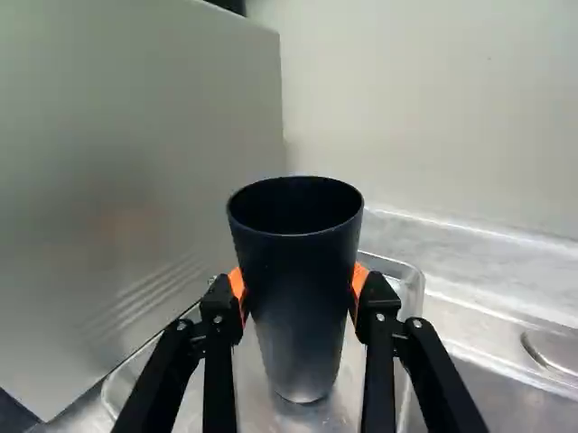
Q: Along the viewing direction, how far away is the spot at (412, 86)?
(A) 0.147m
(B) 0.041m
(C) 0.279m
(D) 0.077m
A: (C)
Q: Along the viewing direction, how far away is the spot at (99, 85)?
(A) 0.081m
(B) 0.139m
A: (B)
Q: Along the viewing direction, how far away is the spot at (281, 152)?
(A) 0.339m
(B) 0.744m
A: (A)
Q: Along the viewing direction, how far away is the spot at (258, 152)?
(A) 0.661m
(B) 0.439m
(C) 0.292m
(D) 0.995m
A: (C)
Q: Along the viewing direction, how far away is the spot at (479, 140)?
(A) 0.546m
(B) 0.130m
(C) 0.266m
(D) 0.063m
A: (C)
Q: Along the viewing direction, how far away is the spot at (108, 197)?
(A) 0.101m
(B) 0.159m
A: (B)
